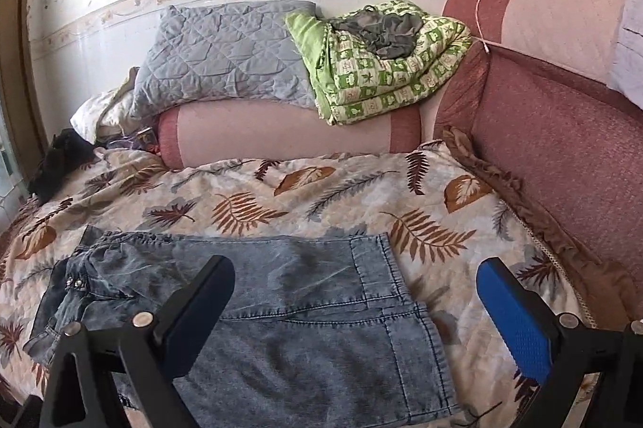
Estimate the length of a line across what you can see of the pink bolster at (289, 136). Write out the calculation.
True size ≈ 15.2 cm
Opposite edges: (287, 104), (291, 158)
Size in the image = √((291 − 287)² + (158 − 104)²) = 54 px
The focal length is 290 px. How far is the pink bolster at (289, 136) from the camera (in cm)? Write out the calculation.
Depth = focal length × true size / size in the image = 290 × 15.2 / 54 = 81.6 cm
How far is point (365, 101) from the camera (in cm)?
71.6
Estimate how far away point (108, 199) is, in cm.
56.8
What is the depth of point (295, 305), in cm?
36.5
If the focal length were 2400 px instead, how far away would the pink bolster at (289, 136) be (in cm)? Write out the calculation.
Depth = focal length × true size / size in the image = 2400 × 15.2 / 54 = 675.6 cm
